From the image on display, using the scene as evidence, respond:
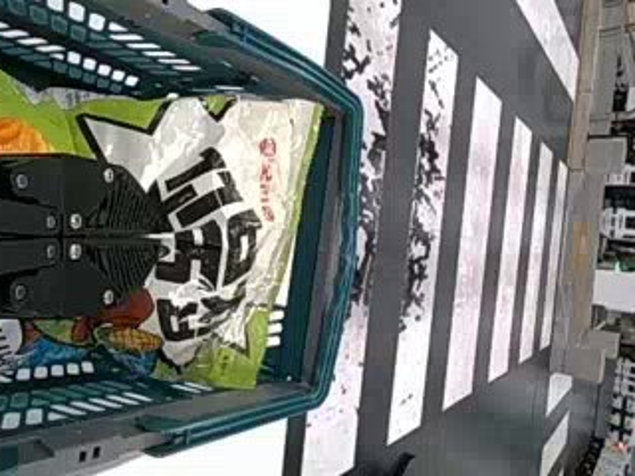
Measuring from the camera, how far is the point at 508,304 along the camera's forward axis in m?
3.93

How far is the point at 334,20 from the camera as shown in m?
1.69

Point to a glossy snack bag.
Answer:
[276,183]

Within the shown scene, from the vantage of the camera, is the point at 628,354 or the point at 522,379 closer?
the point at 522,379

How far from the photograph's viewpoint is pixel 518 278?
4.13 meters

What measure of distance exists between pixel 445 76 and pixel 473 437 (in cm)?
273.9

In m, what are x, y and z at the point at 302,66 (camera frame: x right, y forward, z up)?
(-0.008, 0.234, 0.094)

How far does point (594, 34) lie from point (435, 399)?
511.4 centimetres

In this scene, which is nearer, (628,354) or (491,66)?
(491,66)

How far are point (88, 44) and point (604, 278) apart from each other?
848.9cm

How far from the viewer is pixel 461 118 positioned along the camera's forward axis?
2746 millimetres

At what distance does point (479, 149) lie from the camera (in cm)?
303.6

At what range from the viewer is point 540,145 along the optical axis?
437.8 cm

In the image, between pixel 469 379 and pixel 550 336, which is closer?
pixel 469 379

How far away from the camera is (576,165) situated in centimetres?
549.6

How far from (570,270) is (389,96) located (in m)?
4.96

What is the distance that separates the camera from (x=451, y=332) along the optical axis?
9.590ft

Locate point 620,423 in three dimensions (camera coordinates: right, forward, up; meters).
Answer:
(8.336, 12.247, -5.136)
